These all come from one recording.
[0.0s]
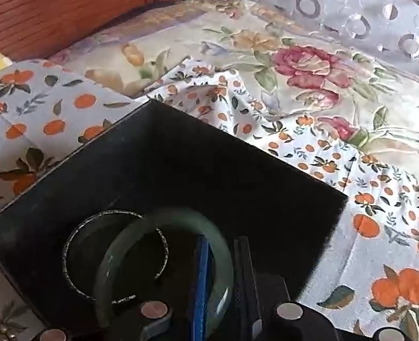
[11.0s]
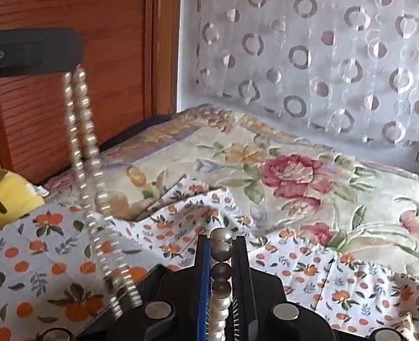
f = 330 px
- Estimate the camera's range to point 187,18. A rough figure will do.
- 2.17 meters
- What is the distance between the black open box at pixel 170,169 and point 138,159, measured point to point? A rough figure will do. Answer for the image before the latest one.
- 0.02 meters
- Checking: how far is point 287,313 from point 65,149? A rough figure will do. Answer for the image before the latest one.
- 0.22 meters
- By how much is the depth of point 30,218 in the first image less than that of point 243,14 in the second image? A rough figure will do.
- 1.82 meters
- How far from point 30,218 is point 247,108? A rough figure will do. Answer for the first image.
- 0.57 meters
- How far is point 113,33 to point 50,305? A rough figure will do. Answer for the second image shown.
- 1.04 meters
